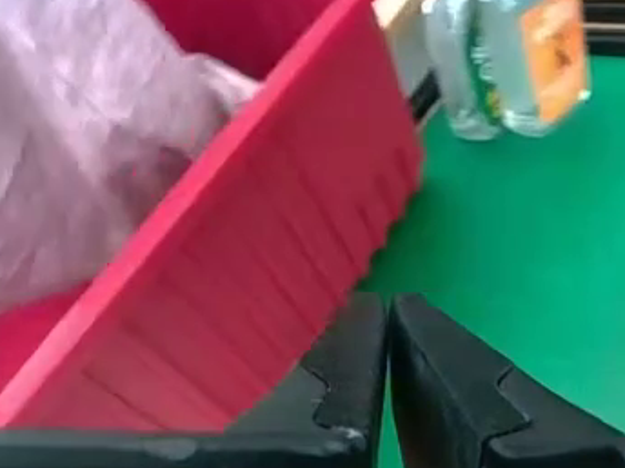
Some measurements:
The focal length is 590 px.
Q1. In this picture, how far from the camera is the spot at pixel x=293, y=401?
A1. 6.6 centimetres.

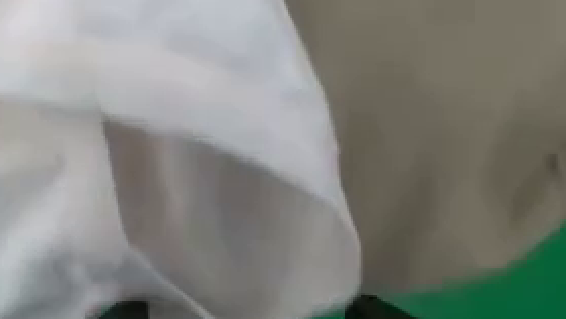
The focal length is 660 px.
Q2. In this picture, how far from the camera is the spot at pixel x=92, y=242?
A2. 9.6 centimetres.

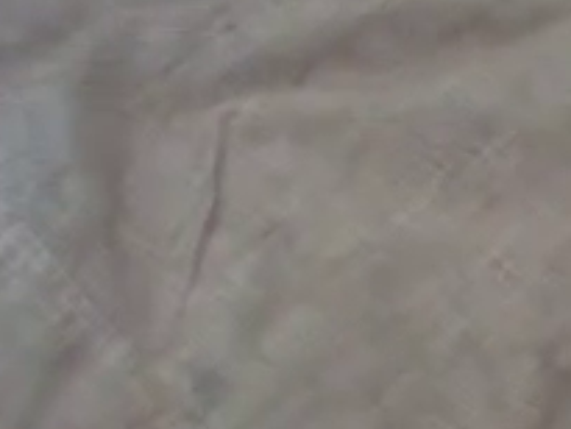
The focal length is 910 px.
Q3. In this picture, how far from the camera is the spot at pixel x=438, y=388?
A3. 23.6 centimetres.

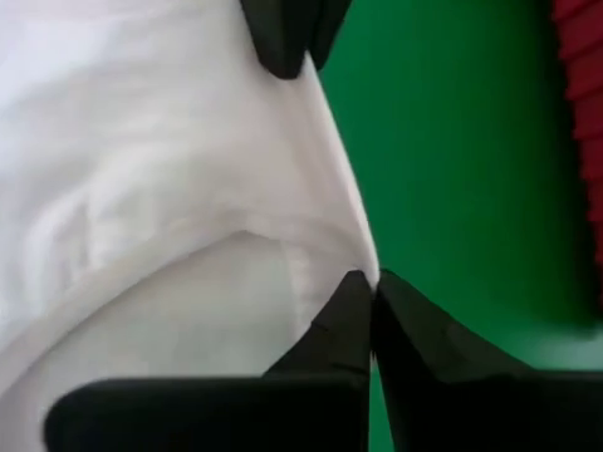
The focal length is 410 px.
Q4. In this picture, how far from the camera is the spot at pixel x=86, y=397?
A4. 3.6 centimetres.

